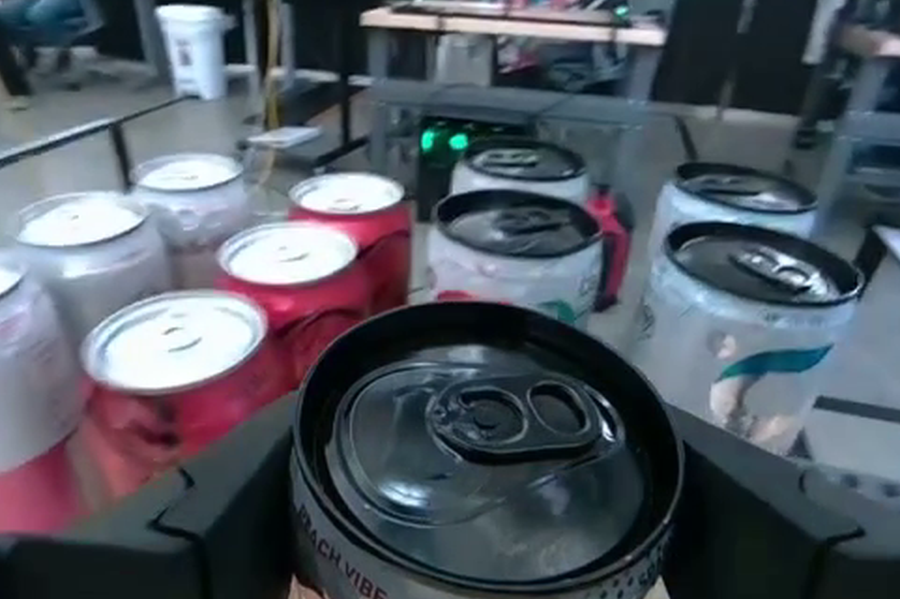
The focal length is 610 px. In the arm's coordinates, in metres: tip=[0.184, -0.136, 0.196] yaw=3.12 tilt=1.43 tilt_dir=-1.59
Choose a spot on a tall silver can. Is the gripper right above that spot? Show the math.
Tall silver can: at (481, 467)
Spot straight below the gripper: (474, 418)
Offset right in the picture: about -0.001 m
Offset up in the picture: about -0.020 m
Picture right, in the arm's axes = (cos(yaw), sin(yaw)) = (cos(3.12), sin(3.12)) = (-1.000, 0.022)
Picture up, in the arm's axes = (-sin(yaw), cos(yaw)) = (-0.022, -1.000)
Move = offset right * picture right + offset up * picture up = -0.001 * (-1.000, 0.022) + (-0.020) * (-0.022, -1.000) = (0.001, 0.020) m
New position = tip + move = (0.184, -0.136) + (0.001, 0.020) = (0.185, -0.116) m
Distance to move = sqrt(0.001^2 + 0.020^2) = 0.02002 m
Lined up (within 0.02 m)? 0.02002 >= 0.02, so no
